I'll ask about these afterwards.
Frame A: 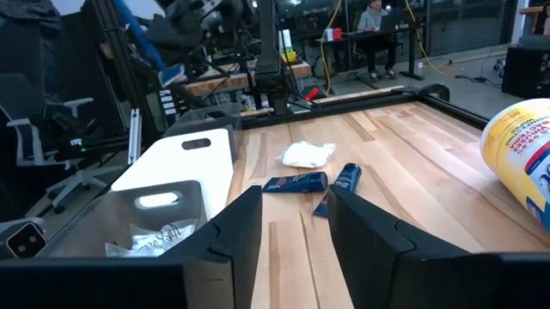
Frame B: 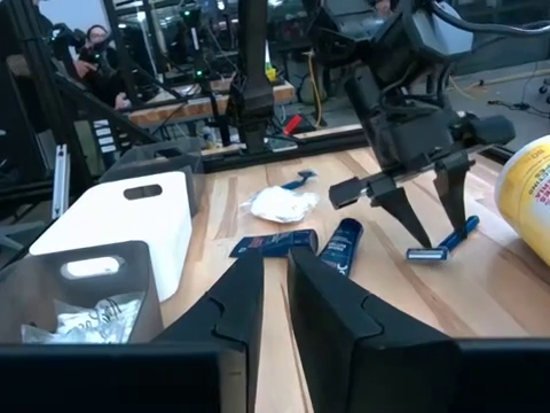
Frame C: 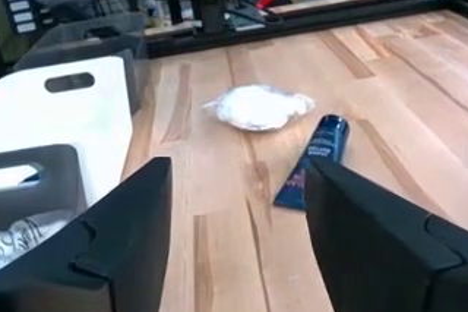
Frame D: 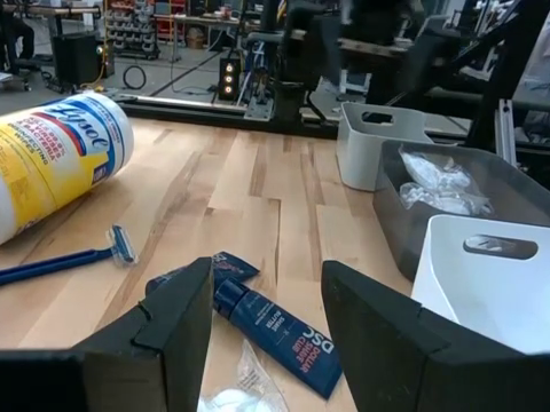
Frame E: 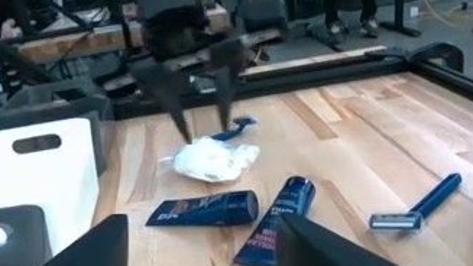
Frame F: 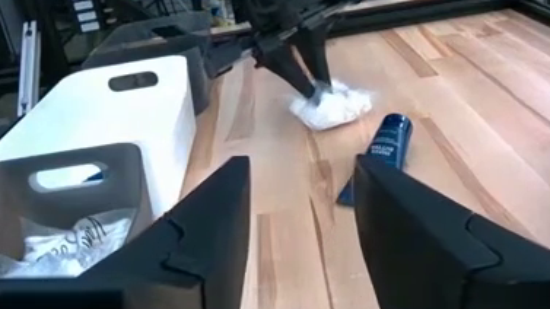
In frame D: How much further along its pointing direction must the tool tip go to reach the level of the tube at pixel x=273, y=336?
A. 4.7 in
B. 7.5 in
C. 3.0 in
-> A. 4.7 in
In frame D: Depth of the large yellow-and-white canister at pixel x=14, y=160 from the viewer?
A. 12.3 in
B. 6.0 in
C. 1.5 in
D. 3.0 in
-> A. 12.3 in
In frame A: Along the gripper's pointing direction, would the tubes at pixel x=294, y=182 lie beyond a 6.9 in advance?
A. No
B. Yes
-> B. Yes
